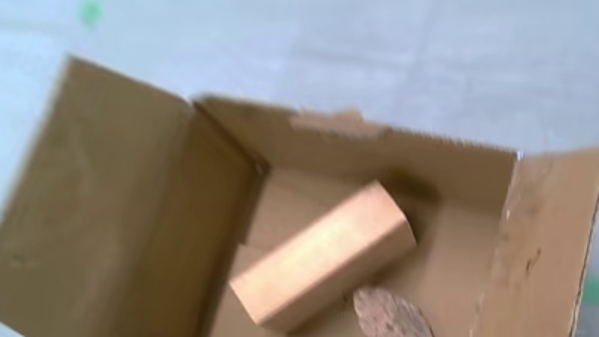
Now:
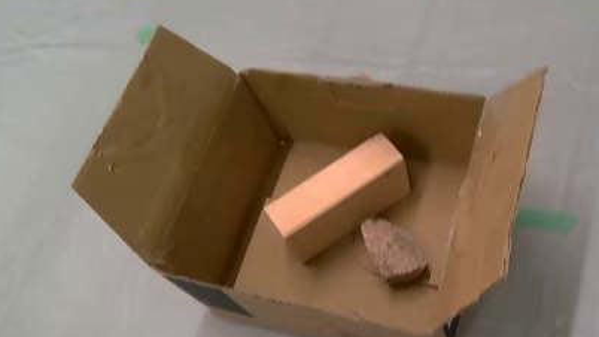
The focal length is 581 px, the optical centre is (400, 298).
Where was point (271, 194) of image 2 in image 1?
[245, 241]
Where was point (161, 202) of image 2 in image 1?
[95, 291]
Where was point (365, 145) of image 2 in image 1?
[358, 199]
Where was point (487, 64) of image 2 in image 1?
[517, 66]
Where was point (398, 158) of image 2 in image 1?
[399, 219]
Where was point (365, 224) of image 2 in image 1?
[359, 296]
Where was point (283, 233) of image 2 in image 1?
[255, 319]
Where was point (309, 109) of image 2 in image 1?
[286, 141]
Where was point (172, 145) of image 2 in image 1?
[103, 216]
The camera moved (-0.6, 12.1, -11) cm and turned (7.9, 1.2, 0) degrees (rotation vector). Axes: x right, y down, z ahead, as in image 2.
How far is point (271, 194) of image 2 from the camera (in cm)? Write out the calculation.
Match in image 1: (245, 241)
Lens distortion: small
Without the rotation = (245, 241) rotated by (-7.9, -1.2, 0) degrees = (233, 321)
Parallax in y = 321 - 194 = 127 px
Pixels from centre = 321 - 298 = 23 px
Depth = (focal length · move down - pixels from centre · move ahead) / parallax = (581 · 12.1 - 23 · (-11)) / 127 = (7030.1 - (-253)) / 127 = 7283.1 / 127 = 57.3 cm
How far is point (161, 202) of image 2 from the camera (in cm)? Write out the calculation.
Match in image 1: (95, 291)
Lens distortion: small
Without the rotation = (95, 291) rotated by (-7.9, -1.2, 0) degrees = (77, 372)
Parallax in y = 372 - 202 = 170 px
Pixels from centre = 372 - 298 = 74 px
Depth = (focal length · move down - pixels from centre · move ahead) / parallax = (581 · 12.1 - 74 · (-11)) / 170 = (7030.1 - (-814)) / 170 = 7844.1 / 170 = 46.1 cm
